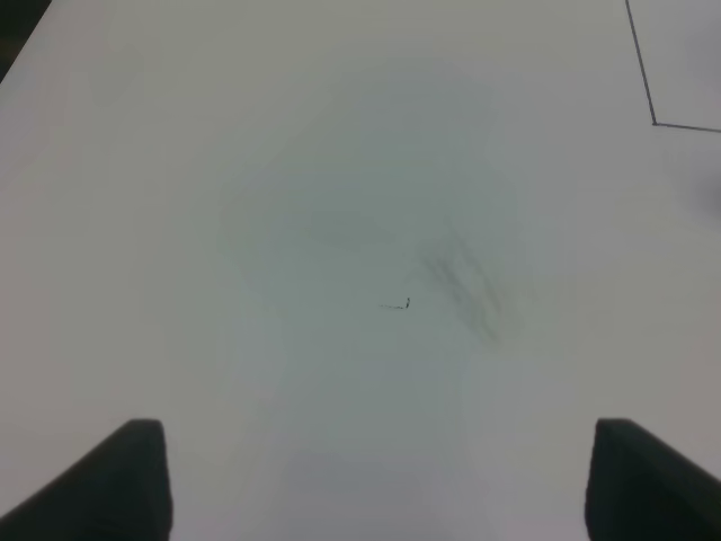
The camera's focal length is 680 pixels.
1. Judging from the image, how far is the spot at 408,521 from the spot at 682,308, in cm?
Approximately 21.5 cm.
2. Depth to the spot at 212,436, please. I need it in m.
Close to 0.367 m.
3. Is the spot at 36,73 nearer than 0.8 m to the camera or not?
Yep.
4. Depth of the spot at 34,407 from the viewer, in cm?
Close to 37.3 cm.
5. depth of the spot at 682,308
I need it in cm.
42.4 cm from the camera.
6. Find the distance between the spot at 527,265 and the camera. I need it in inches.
It's roughly 17.2 in from the lens.
